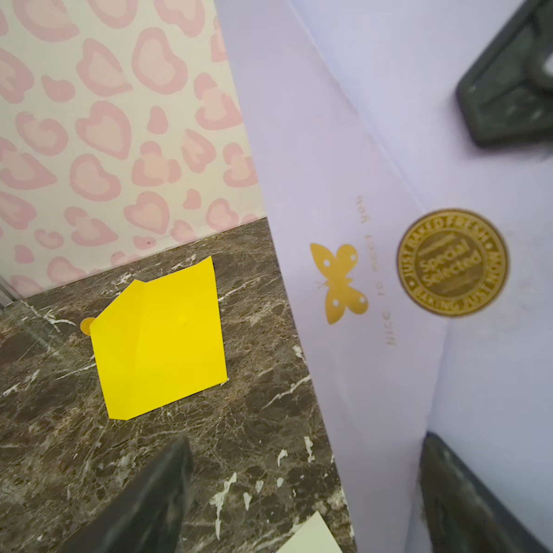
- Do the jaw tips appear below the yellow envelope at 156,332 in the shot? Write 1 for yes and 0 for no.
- 1
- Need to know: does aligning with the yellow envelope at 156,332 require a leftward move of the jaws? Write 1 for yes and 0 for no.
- 1
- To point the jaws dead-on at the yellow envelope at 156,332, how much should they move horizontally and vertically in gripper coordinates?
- left 19 cm, down 16 cm
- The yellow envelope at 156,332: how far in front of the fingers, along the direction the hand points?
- about 27 cm
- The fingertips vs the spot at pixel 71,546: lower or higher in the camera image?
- higher
